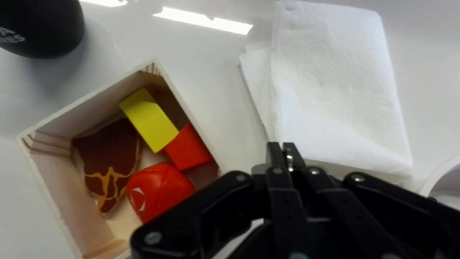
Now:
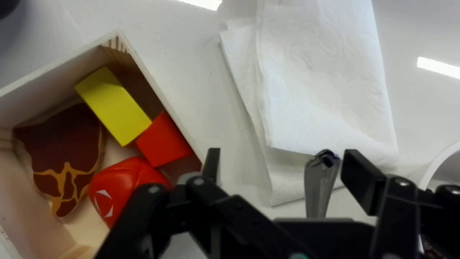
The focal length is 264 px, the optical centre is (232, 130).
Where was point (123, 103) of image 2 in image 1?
[156, 117]
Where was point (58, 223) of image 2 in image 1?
[101, 219]
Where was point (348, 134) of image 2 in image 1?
[359, 143]
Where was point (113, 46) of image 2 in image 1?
[150, 71]
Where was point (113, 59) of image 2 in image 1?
[150, 81]
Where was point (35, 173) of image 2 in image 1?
[86, 175]
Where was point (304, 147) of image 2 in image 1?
[313, 154]
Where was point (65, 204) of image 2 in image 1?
[107, 202]
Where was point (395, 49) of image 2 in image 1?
[407, 63]
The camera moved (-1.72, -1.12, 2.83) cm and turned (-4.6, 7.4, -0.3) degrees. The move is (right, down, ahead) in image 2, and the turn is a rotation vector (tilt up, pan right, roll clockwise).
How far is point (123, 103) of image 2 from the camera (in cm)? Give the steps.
In image 1: (156, 117)
Lens distortion: small
With the camera's turn undone = (156, 117) rotated by (4.6, -7.4, 0.3) degrees = (117, 94)
Disparity in y = 94 − 103 = -9 px, too small to triangulate
Depth by eye ≈ 20.6 cm
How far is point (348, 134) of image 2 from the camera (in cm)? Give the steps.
In image 1: (359, 143)
Lens distortion: small
With the camera's turn undone = (359, 143) rotated by (4.6, -7.4, 0.3) degrees = (319, 122)
Disparity in x = 319 − 348 = -29 px
Pixels from centre = 319 − 232 = 87 px
Depth = (focal length × move right − pixels from centre × move ahead) ÷ disparity = (264 × (-1.72) − 87 × 2.83) ÷ (-29) = (-454.08 − 246.21) ÷ (-29) = -700.29 ÷ (-29) = 24.1 cm
